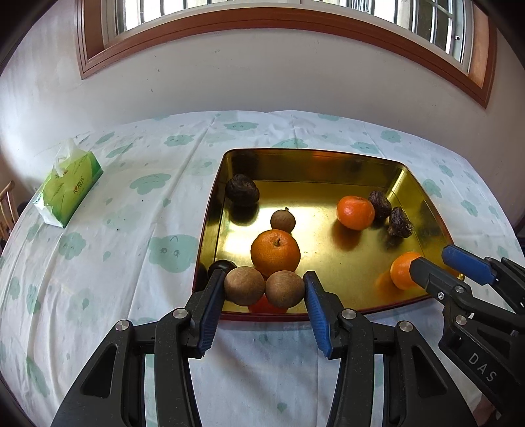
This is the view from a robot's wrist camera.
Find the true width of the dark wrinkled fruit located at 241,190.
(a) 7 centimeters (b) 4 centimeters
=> (b) 4 centimeters
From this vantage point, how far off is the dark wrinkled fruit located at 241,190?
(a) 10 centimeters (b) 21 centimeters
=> (b) 21 centimeters
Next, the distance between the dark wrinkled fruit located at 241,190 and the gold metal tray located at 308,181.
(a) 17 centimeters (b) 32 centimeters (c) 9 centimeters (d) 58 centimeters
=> (c) 9 centimeters
